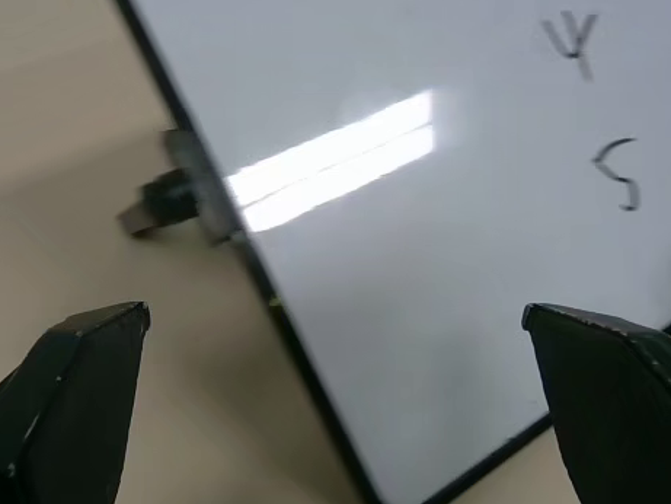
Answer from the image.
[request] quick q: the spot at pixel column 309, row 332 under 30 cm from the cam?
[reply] yes
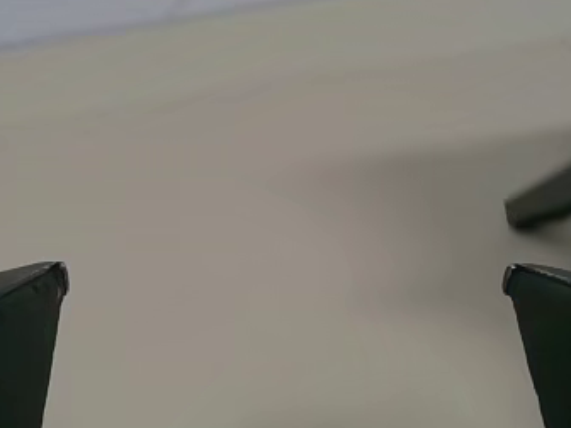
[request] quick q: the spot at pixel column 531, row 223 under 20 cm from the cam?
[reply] no
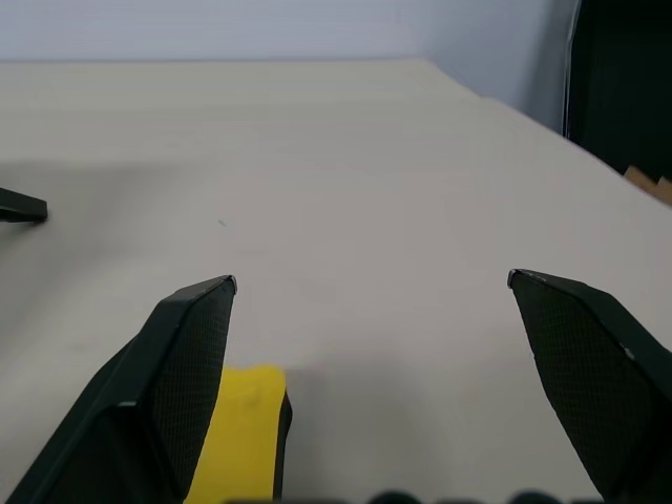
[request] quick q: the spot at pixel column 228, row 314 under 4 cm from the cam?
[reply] no
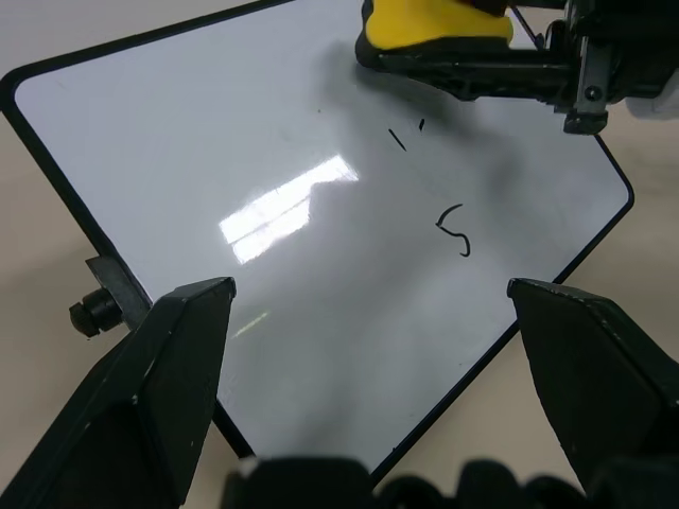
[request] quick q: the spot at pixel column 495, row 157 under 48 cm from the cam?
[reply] yes
